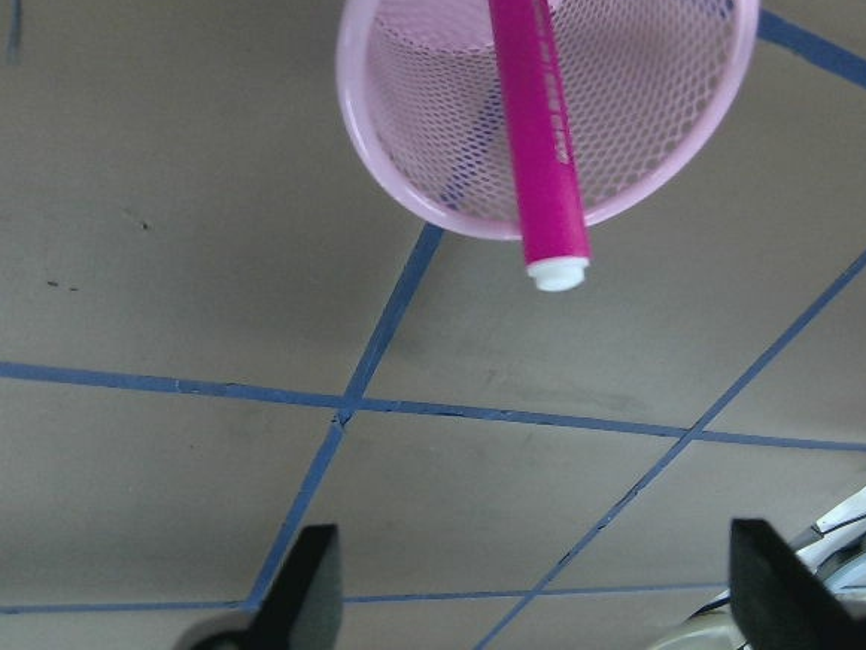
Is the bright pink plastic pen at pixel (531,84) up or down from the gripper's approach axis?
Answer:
up
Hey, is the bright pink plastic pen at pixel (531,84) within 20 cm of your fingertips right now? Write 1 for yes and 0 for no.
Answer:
1
